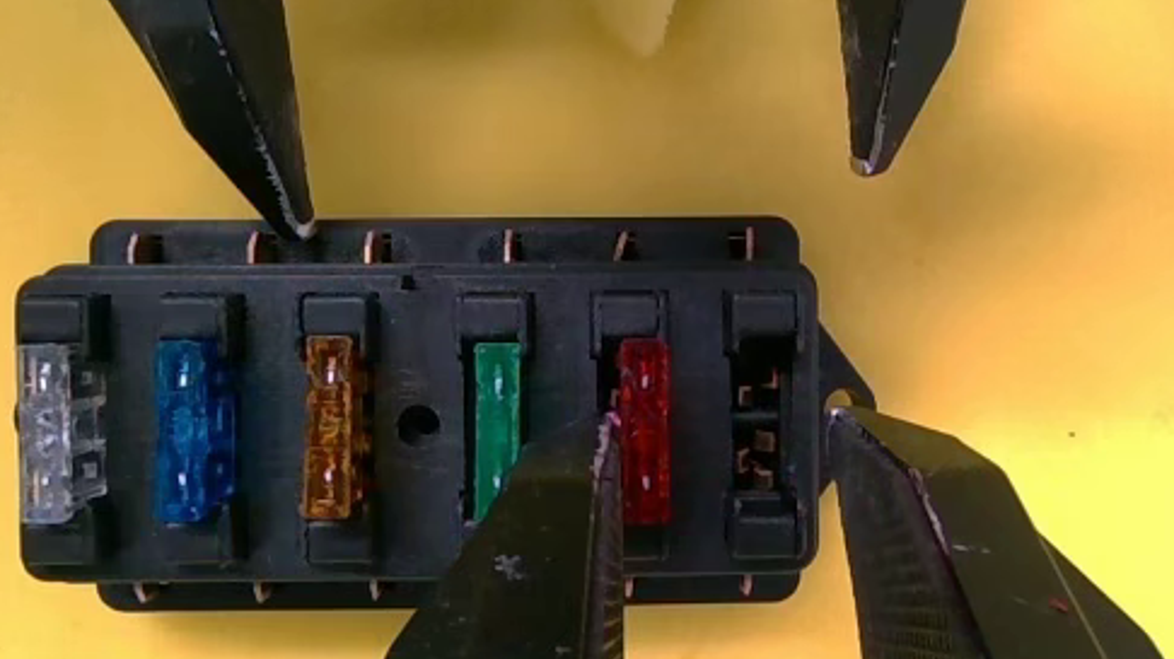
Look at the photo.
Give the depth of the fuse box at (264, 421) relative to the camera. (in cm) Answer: 11.5 cm
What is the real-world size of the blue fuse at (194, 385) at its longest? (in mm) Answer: 21 mm
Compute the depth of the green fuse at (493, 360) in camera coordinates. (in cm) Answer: 11.2 cm
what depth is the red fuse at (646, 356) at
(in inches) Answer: 4.4 in
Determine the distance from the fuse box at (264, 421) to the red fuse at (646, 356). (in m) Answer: 0.047 m
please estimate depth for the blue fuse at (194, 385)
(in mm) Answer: 110 mm
